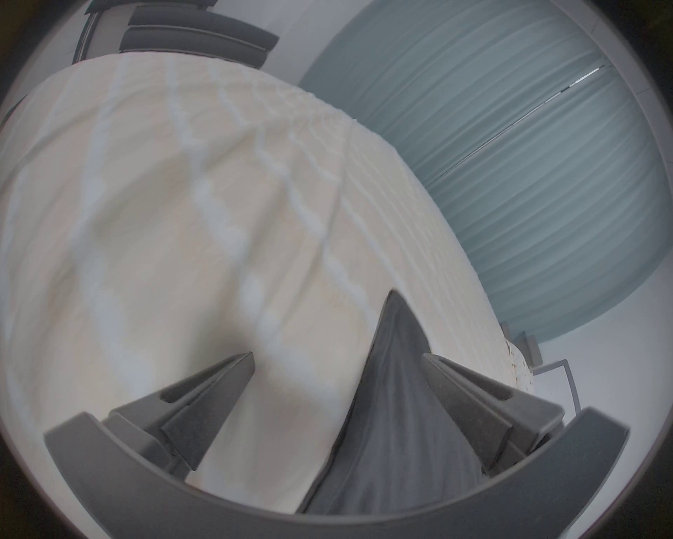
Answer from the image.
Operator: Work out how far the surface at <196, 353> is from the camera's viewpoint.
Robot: Estimated at 0.063 metres.
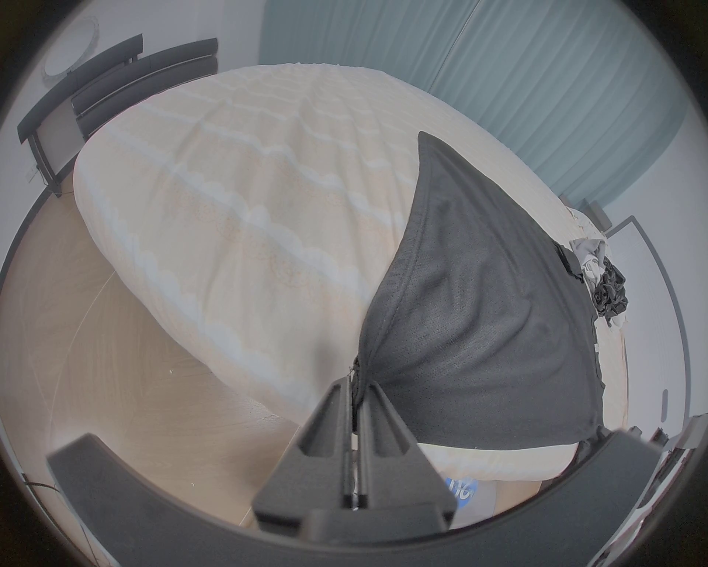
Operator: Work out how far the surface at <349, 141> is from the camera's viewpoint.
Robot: Estimated at 0.202 metres.
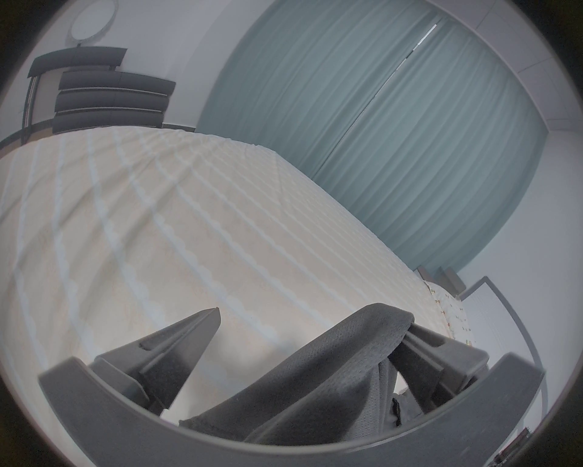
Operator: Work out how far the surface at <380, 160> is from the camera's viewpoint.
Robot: Estimated at 1.093 metres.
